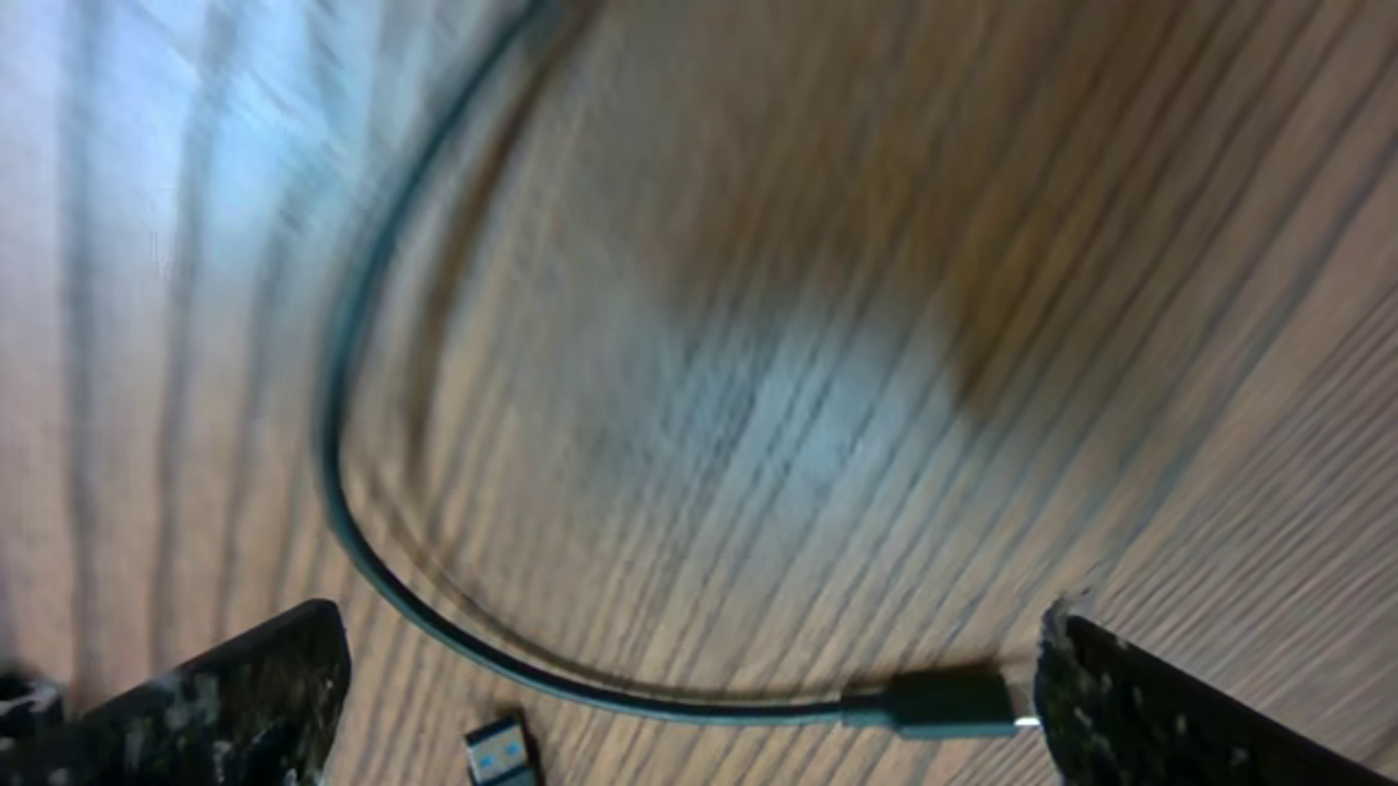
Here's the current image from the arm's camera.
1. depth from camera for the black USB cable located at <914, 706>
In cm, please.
I'd estimate 15.0 cm.
